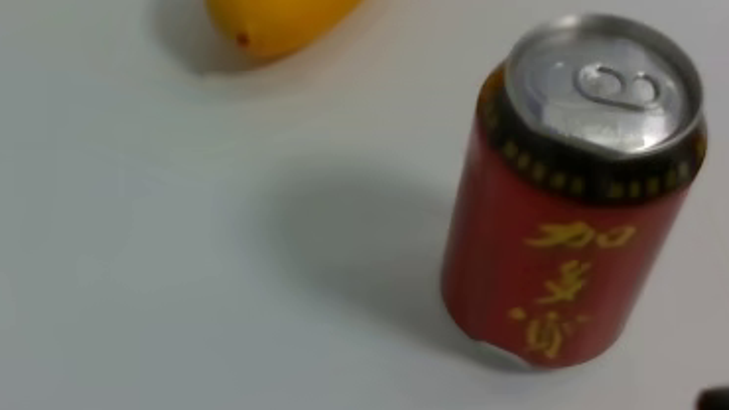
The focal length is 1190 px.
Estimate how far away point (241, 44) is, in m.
0.489
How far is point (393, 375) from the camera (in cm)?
41.3
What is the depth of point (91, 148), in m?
0.481
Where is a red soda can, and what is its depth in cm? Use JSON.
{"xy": [574, 198], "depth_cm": 33.6}
